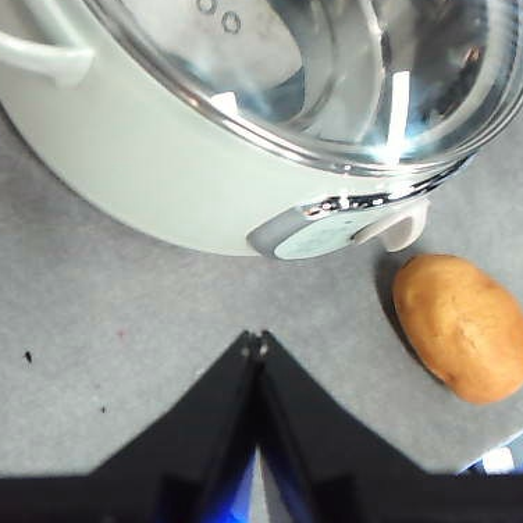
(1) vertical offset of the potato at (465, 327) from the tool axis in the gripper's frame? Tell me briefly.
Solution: Shift 107mm down.
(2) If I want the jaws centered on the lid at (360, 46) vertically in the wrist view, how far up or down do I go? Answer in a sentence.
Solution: The gripper-frame vertical offset from the gripper line to the lid at (360, 46) comes out to 39mm up.
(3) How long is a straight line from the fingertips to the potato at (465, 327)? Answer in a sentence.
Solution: From the fingertips, the distance to the potato at (465, 327) comes to 254mm.
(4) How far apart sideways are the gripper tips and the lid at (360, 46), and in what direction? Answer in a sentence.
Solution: The left/right gap between the gripper fingers and the lid at (360, 46) measures 64mm to the right.
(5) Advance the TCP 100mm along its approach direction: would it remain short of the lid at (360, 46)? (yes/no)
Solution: yes
